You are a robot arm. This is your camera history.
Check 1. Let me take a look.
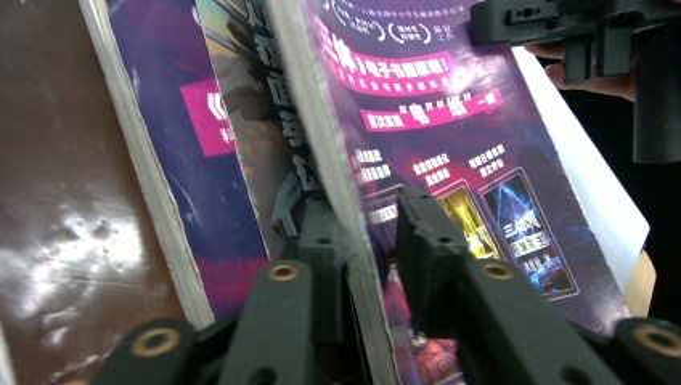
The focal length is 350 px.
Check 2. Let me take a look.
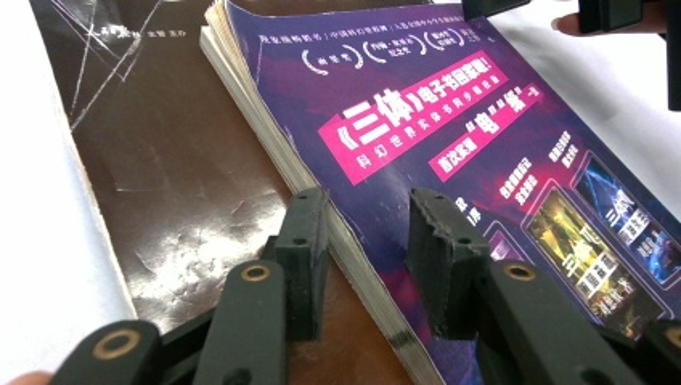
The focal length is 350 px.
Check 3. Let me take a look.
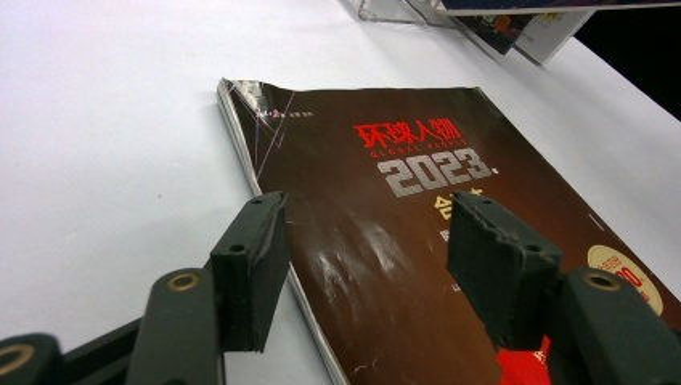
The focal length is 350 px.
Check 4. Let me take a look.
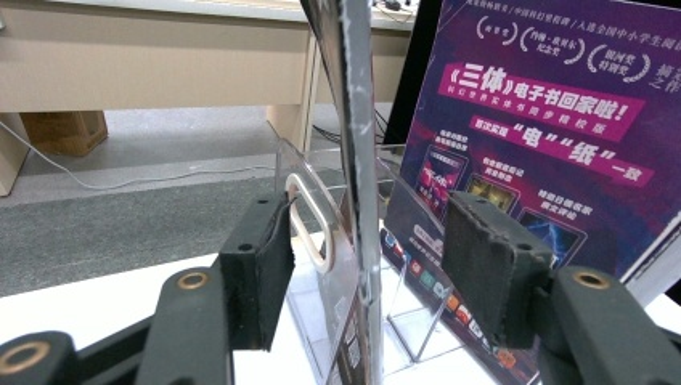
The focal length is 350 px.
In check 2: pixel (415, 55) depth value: 6.5 in
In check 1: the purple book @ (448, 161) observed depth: 6.6 in
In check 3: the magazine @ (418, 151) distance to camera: 7.9 in
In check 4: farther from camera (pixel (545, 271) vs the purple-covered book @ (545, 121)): the purple-covered book @ (545, 121)
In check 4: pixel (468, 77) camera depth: 10.2 in
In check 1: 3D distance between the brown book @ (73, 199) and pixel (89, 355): 1.4 in
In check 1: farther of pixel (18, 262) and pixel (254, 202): pixel (254, 202)
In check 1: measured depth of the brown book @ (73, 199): 3.3 in
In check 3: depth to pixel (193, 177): 5.8 in
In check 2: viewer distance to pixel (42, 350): 3.1 in
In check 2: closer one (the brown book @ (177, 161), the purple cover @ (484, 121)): the brown book
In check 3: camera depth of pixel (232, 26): 8.9 in
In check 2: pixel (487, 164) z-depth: 5.7 in
